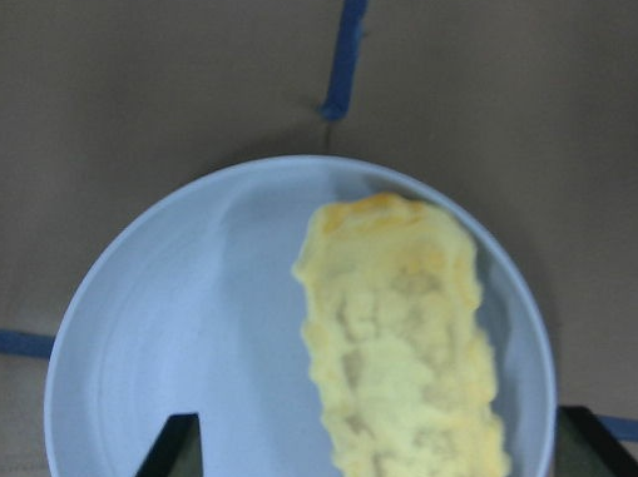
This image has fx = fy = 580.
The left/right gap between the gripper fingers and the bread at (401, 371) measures 0.5 inches right.
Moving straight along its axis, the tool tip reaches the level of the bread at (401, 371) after 1.8 inches.
